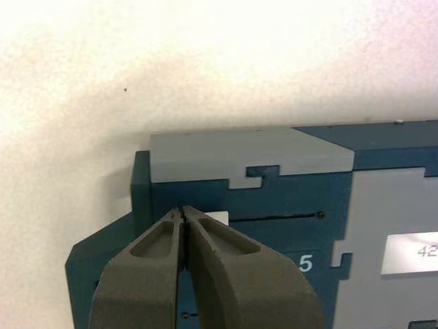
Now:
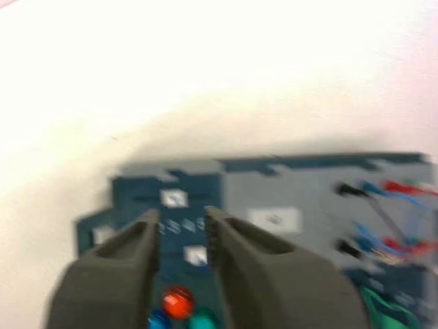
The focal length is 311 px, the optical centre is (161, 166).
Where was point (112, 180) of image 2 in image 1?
[132, 184]
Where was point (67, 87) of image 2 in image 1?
out of view
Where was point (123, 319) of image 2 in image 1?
on the gripper
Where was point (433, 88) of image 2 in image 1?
out of view
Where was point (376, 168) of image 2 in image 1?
out of view
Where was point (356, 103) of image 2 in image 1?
out of view
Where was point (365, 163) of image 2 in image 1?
out of view
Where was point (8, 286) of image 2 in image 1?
out of view
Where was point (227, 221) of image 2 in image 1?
on the gripper
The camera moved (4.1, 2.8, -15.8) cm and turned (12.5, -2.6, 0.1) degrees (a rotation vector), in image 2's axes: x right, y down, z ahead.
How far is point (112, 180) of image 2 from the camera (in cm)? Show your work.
Same point in image 1: (132, 184)
Lens distortion: small
With the camera's turn undone = (132, 184) rotated by (-12.5, 2.6, -0.1) degrees = (146, 254)
Shift in y = 254 - 180 = 74 px
Pixels from centre = 254 - 166 = 88 px
Depth = (focal length × move down - pixels from centre × move ahead) / shift = (311 × 2.8 - 88 × (-15.8)) / 74 = (870.8 - (-1390.4)) / 74 = 2261.2 / 74 = 30.6 cm
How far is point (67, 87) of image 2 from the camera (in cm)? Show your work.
Same point in image 1: out of view, so can't triangulate
Depth by eye ≈ 38.6 cm
